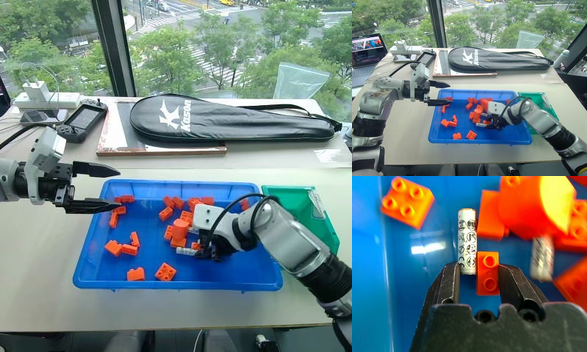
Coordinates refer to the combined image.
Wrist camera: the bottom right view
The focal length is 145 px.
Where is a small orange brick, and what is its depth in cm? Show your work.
Pixel: (487, 273)
Edges: (487, 251), (487, 295)
Size in pixels = 295 - 251 = 44 px
True size ~ 3.2 cm
Depth = focal length * true size / size in pixels = 145 * 3.2 / 44 = 10.5 cm
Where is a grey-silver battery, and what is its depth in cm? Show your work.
Pixel: (467, 241)
Edges: (467, 208), (467, 274)
Size in pixels = 274 - 208 = 66 px
True size ~ 4.9 cm
Depth = focal length * true size / size in pixels = 145 * 4.9 / 66 = 10.8 cm
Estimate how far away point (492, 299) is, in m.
0.11
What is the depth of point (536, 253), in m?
0.10
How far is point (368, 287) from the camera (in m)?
0.10
